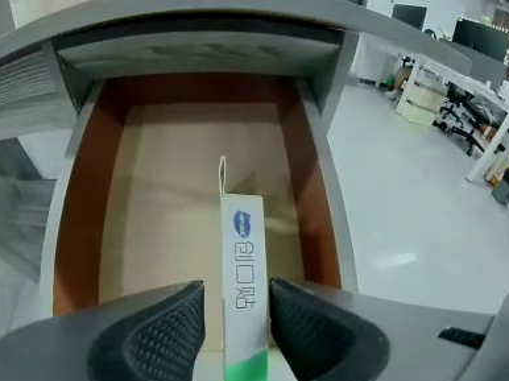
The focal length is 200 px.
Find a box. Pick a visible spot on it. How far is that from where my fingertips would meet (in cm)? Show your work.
Where the fingertips would meet: pixel (245, 278), depth: about 11.0 cm
Box: pixel (243, 211), depth: about 10.1 cm
Ahead = object depth - fingertip depth = 10.1 - 11.0 = -0.9 cm
Right of the fingertips: about -0.2 cm
Down from the fingertips: about -4.1 cm
Total distance = sqrt(ahead^2 + right^2 + down^2) = sqrt((-0.9)^2 + (-0.2)^2 + (-4.1)^2) = 4.2 cm
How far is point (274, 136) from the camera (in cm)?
20.7
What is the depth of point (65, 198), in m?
0.114
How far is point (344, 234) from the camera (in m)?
0.113
